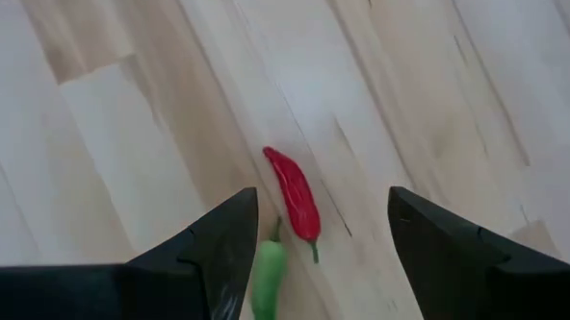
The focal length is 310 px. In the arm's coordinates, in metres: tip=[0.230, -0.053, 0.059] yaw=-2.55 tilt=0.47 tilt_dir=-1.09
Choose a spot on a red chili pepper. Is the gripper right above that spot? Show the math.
Red chili pepper: pixel (302, 209)
Spot straight below the gripper: (309, 195)
Gap right in the image ≈ -0.004 m
Gap up in the image ≈ -0.007 m
Image right, in the arm's axes = (cos(yaw), sin(yaw)) = (cos(-2.55), sin(-2.55)) = (-0.830, -0.558)
Image up, in the arm's axes = (-sin(yaw), cos(yaw)) = (0.558, -0.830)
Move = gap right * image right + gap up * image up = -0.004 * (-0.830, -0.558) + (-0.007) * (0.558, -0.830) = (-0.001, 0.008) m
Target = tip + move = (0.230, -0.053) + (-0.001, 0.008) = (0.229, -0.045) m
Distance to move = sqrt((-0.001)^2 + 0.008^2) = 0.008 m
Lined up (within 0.02 m)? 0.008 < 0.02, so yes
